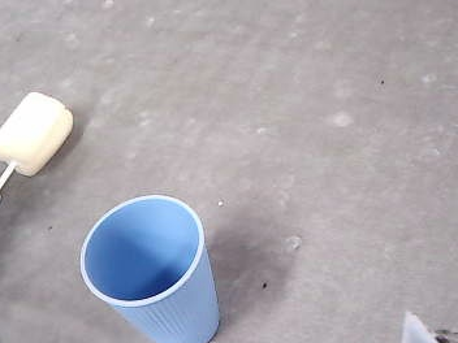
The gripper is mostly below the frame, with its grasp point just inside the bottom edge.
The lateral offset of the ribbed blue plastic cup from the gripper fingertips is 4.7 centimetres to the left.
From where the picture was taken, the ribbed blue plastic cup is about 43.0 centimetres away.
